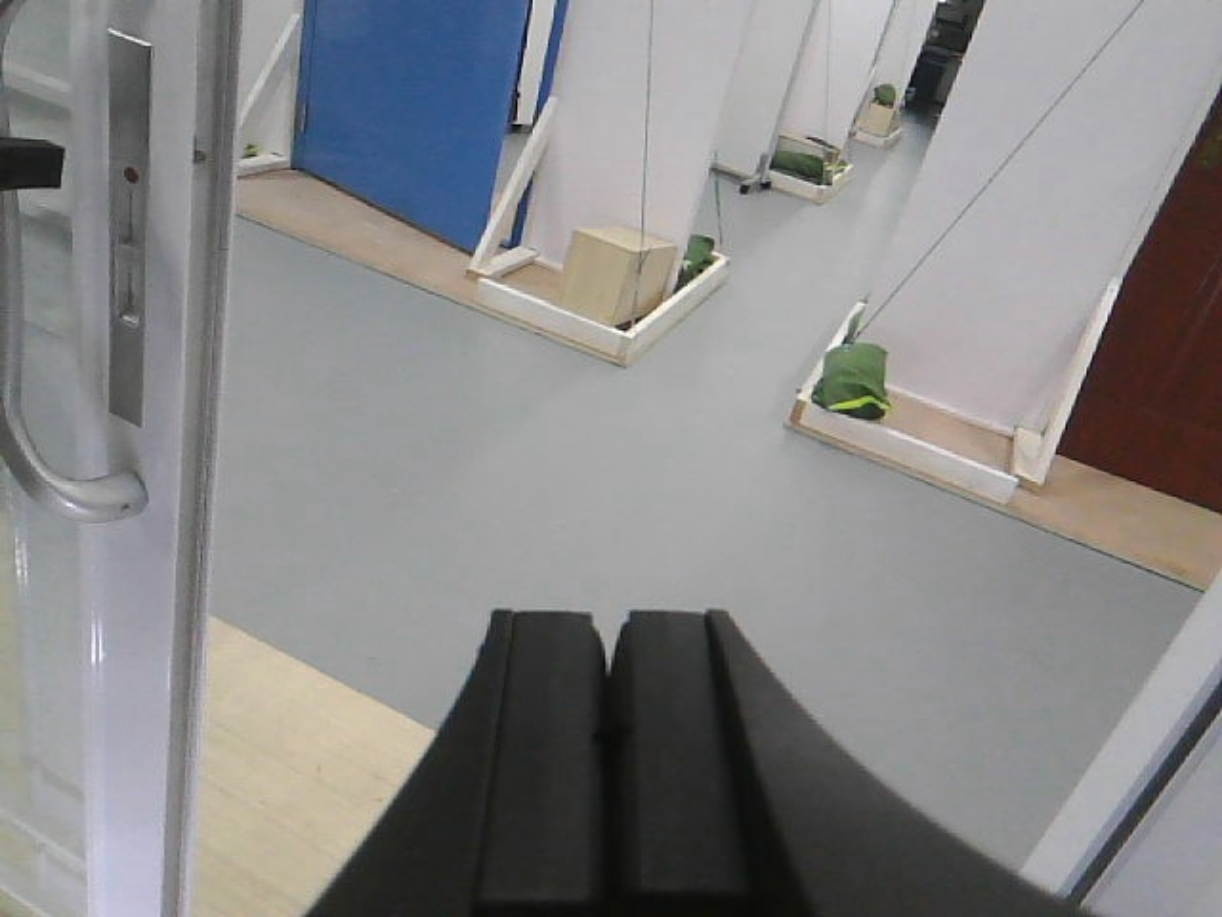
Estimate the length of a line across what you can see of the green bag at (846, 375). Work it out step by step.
Actual size: about 18.0 cm
Opposite edges: (824, 368), (884, 388)
Apparent size = sqrt((884 - 824)^2 + (388 - 368)^2) = 63 px
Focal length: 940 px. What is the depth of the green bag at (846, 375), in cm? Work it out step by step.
Depth = focal length * actual size / apparent size = 940 * 18.0 / 63 = 268.6 cm
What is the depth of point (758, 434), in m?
2.69
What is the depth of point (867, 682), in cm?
183.2
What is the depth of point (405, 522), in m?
1.93
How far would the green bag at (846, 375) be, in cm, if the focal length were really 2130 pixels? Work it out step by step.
Depth = focal length * actual size / apparent size = 2130 * 18.0 / 63 = 608.6 cm
